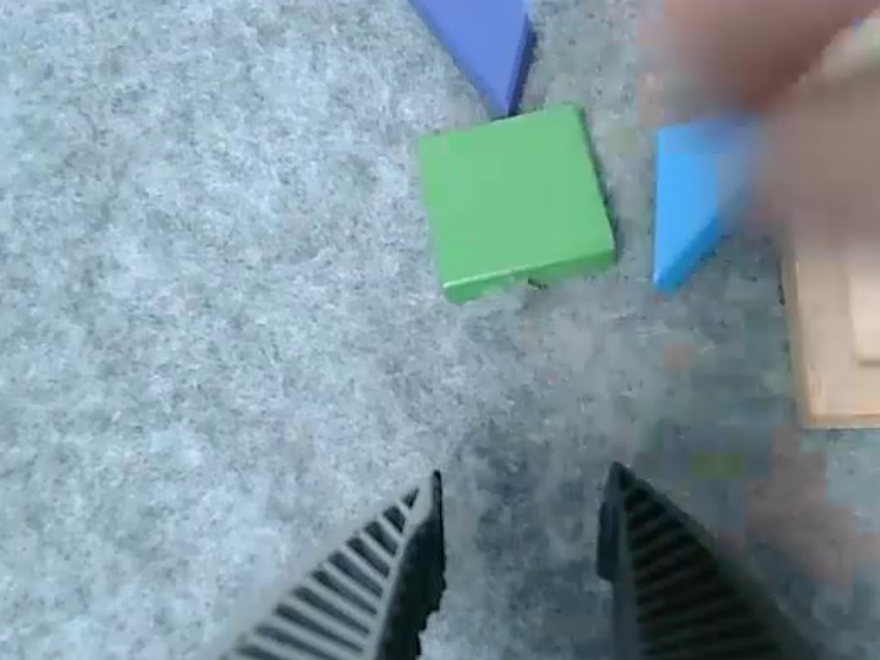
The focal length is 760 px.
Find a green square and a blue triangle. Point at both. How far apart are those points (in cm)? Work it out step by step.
Green square: pixel (511, 187), depth ≈ 15.5 cm
Blue triangle: pixel (694, 178), depth ≈ 14.9 cm
Difference across the image ≈ 3.6 cm
Depth difference = 15.5 − 14.9 = 0.6 cm
Straight-line distance = √(difference across the image² + depth difference²) = √(3.6² + 0.6²) = 3.6 cm
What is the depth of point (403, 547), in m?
0.108
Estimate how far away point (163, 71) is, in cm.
18.0
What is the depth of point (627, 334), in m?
0.156
